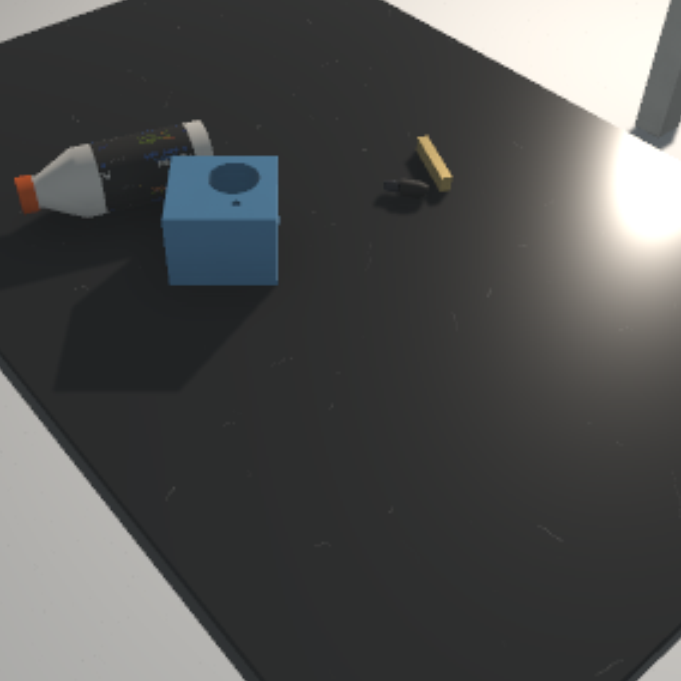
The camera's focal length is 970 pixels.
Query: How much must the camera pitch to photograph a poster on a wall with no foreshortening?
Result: Approximately 46°.
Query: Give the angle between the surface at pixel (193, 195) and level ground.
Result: Approximately 0°.
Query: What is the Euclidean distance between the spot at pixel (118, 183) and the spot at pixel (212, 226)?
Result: Approximately 11cm.
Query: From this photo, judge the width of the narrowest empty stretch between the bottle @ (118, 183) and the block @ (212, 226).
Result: Approximately 1cm.
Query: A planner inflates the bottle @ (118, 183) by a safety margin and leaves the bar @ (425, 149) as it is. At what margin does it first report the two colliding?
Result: Approximately 19cm.
